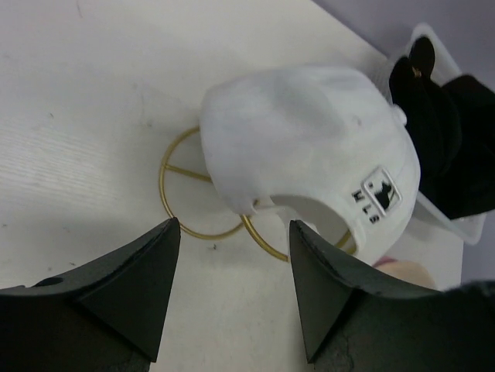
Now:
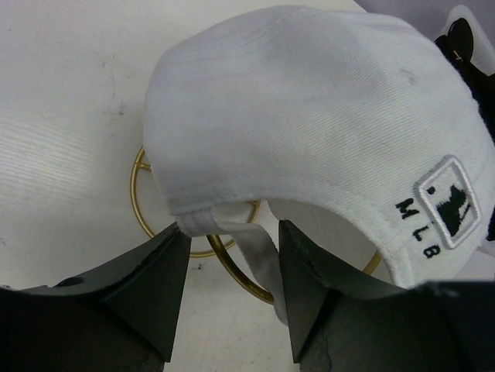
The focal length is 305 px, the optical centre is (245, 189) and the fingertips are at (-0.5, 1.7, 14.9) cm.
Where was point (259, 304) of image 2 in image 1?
[263, 278]
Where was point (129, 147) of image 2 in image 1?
[157, 152]
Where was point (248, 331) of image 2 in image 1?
[254, 299]
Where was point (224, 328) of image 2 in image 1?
[235, 297]
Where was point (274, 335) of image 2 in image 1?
[275, 302]
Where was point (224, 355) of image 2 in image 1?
[236, 317]
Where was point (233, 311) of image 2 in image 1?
[242, 282]
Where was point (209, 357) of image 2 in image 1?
[224, 319]
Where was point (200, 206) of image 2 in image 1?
[243, 200]
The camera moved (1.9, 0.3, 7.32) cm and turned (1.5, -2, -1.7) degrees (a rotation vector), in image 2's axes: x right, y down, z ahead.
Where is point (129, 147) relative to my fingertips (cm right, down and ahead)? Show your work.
Match in image 1: (157, 152)
Lens distortion: small
With the camera's turn undone = (157, 152) rotated by (-1.5, 2, 1.7) degrees = (170, 158)
Shift in x = 170 − 129 = 41 px
Pixels from centre = 170 − 245 = -75 px
Depth = (focal length × move right − pixels from centre × move ahead) ÷ shift = (305 × 1.9 − (-75) × 7.32) ÷ 41 = (579.5 − (-549)) ÷ 41 = 1128.5 ÷ 41 = 27.5 cm
Right of the camera = (x − centre x) × depth ÷ focal length = (129 − 245) × 27.5 ÷ 305 = -10.5 cm
Down from the camera = (y − centre y) × depth ÷ focal length = (147 − 189) × 27.5 ÷ 305 = -3.8 cm
Offset = (right, down, depth) − fingertips = (-10.5, -3.8, 27.5) − (-0.5, 1.7, 14.9) = (-10.0, -5.5, 12.6) cm
Between the fingers? no
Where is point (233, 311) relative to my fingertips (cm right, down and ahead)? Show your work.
Match in image 1: (242, 282)
Lens distortion: small
With the camera's turn undone = (242, 282) rotated by (-1.5, 2, 1.7) degrees = (250, 291)
Shift in y = 291 − 311 = -20 px
Pixels from centre = 291 − 189 = 102 px
Depth = (focal length × move down − pixels from centre × move ahead) ÷ shift = (305 × 0.3 − 102 × 7.32) ÷ (-20) = (91.5 − 746.64) ÷ (-20) = -655.14 ÷ (-20) = 32.8 cm
Right of the camera = (x − centre x) × depth ÷ focal length = (233 − 245) × 32.8 ÷ 305 = -1.3 cm
Down from the camera = (y − centre y) × depth ÷ focal length = (311 − 189) × 32.8 ÷ 305 = 13.1 cm
Offset = (right, down, depth) − fingertips = (-1.3, 13.1, 32.8) − (-0.5, 1.7, 14.9) = (-0.8, 11.4, 17.9) cm
Between the fingers? no
